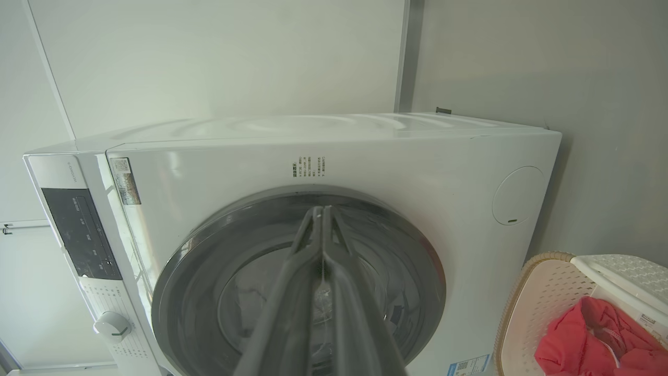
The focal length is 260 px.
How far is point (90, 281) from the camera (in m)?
0.423
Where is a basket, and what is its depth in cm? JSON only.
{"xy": [620, 278], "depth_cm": 25.7}
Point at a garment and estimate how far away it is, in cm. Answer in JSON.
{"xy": [574, 354], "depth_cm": 37.6}
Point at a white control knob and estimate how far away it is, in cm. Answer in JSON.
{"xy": [112, 327], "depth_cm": 44.7}
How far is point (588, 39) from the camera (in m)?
0.393
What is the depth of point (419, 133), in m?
0.424
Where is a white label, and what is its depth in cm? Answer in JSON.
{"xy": [478, 362], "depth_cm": 63.9}
